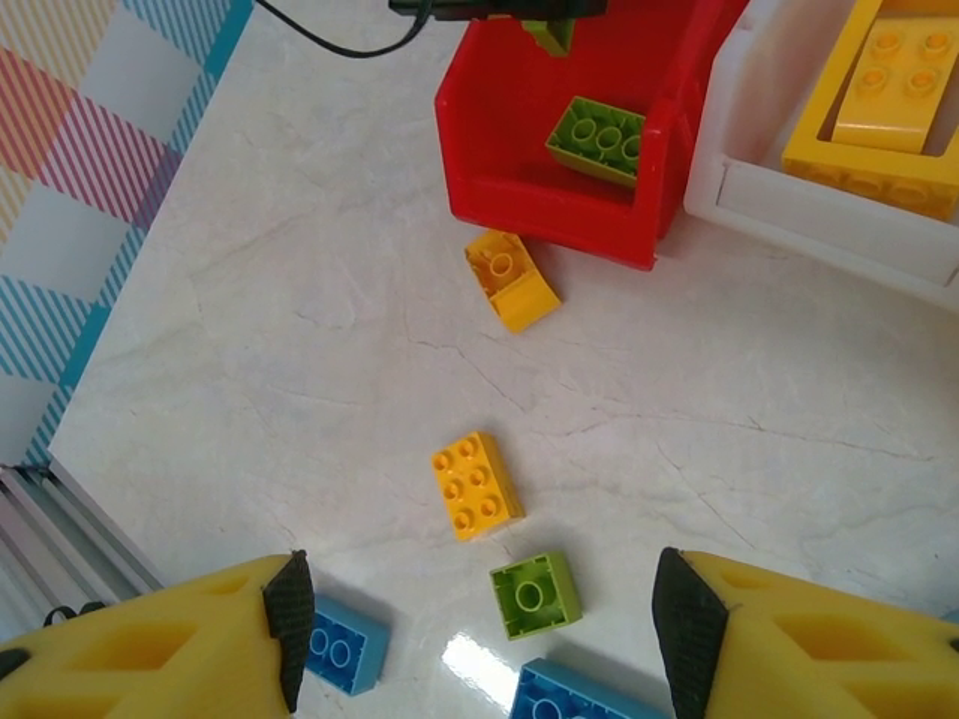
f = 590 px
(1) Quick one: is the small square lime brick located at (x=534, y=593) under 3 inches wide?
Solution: yes
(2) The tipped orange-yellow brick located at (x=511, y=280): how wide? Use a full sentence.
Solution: The physical width of the tipped orange-yellow brick located at (x=511, y=280) comes out to 1.2 inches.
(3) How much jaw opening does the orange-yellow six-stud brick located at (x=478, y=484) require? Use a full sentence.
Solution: The span of the orange-yellow six-stud brick located at (x=478, y=484) from edge to edge is 1.4 inches.
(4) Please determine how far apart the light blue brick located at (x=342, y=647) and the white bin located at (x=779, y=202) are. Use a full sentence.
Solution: Measured point to point, the light blue brick located at (x=342, y=647) and the white bin located at (x=779, y=202) are 11.9 inches apart.
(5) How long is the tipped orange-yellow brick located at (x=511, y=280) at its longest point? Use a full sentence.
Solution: In real life, the tipped orange-yellow brick located at (x=511, y=280) is about 2.2 inches long.
